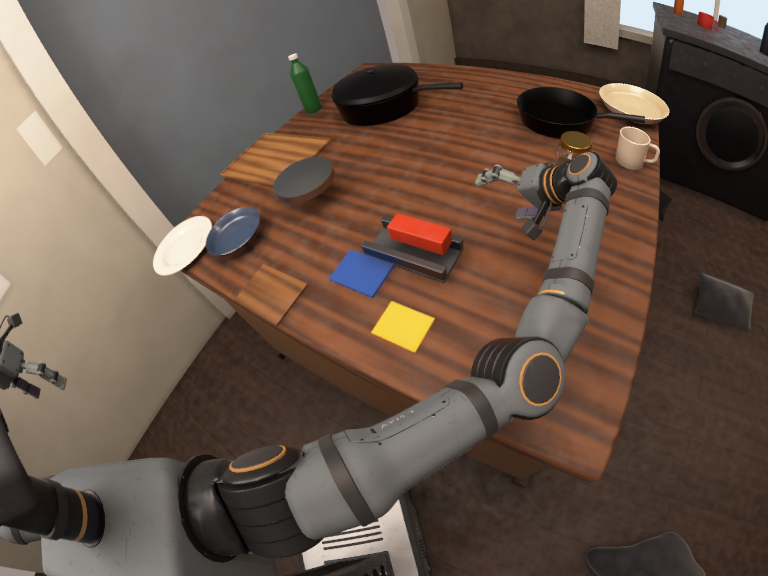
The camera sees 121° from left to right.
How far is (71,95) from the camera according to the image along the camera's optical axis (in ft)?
2.809

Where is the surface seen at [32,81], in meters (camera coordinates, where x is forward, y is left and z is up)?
(0.696, 1.237, 0.727)

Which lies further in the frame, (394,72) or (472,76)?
(472,76)

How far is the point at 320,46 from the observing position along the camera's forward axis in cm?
201.2

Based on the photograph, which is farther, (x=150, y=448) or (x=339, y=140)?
(x=150, y=448)

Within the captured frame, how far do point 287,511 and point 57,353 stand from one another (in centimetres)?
160.4

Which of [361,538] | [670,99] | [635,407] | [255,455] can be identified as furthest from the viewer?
[670,99]

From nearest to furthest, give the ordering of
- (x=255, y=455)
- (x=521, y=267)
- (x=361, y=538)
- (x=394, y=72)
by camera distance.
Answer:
(x=255, y=455)
(x=521, y=267)
(x=361, y=538)
(x=394, y=72)

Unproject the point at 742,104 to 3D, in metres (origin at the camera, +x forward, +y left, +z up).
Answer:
(1.090, -1.932, 0.989)

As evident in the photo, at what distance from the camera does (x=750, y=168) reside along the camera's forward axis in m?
1.298

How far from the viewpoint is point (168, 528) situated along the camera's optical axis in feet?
0.794

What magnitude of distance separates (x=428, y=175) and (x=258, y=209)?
0.511 metres

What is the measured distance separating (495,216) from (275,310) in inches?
21.53

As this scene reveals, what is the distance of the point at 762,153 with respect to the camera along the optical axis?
115.8 cm

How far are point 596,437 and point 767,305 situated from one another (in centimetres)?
188.3

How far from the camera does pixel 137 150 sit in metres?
1.347

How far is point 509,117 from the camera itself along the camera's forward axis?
3.405 feet

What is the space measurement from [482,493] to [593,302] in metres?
0.938

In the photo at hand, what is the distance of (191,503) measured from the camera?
0.894 feet

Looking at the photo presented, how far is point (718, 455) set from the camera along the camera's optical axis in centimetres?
95.4

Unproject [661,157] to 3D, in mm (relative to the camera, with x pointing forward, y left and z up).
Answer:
(1709, -1731, 814)

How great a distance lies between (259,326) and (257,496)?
1141 mm

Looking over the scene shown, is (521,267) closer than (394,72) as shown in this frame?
Yes
